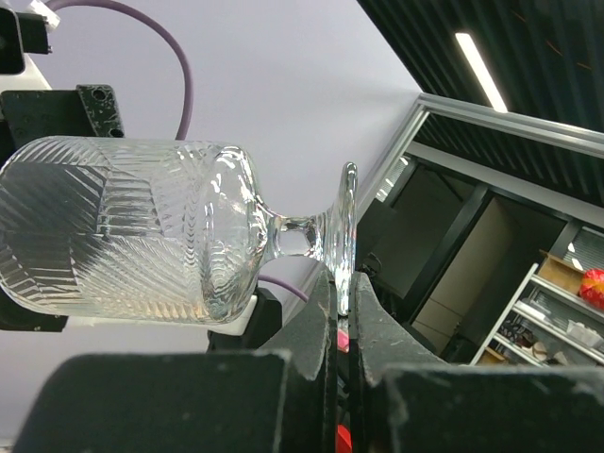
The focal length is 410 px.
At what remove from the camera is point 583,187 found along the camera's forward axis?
328.4 centimetres

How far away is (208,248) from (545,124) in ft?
2.531

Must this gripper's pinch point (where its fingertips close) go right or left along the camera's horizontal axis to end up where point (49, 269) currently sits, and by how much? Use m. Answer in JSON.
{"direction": "left", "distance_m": 0.094}

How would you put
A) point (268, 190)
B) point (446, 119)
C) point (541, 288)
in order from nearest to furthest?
point (268, 190), point (541, 288), point (446, 119)

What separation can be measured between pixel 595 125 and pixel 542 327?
168.1cm

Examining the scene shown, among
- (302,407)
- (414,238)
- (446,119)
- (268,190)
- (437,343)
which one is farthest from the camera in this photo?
(414,238)

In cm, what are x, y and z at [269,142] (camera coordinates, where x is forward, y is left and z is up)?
(76.9, 5.8, 15.6)

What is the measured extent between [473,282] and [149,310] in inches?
174.22

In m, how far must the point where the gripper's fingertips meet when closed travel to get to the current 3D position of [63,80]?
0.590

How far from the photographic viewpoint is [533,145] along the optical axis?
319.4cm

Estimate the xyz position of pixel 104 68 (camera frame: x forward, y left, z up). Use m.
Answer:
(0.600, 0.276, 0.222)

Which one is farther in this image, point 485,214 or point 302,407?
point 485,214

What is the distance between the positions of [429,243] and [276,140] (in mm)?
3968

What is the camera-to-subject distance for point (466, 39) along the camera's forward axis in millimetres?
2438

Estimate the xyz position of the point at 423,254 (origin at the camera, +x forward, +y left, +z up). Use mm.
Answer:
(4425, -1353, -309)

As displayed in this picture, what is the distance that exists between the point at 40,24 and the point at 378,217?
3.030ft

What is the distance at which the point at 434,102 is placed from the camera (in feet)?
2.927

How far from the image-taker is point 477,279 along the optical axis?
13.490 feet

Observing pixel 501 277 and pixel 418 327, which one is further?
pixel 418 327

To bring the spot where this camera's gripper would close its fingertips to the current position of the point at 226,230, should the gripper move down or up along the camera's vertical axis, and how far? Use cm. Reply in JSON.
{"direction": "up", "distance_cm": 1.8}

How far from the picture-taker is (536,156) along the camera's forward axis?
3316 mm

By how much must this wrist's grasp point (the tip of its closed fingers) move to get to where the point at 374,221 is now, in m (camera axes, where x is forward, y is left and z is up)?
(0.960, -0.184, 0.034)

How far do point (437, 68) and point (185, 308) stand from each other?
10.923ft

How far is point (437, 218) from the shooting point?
4.516 m

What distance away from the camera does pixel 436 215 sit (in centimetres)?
454.0

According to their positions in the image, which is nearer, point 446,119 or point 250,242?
point 250,242

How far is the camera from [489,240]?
4166 mm
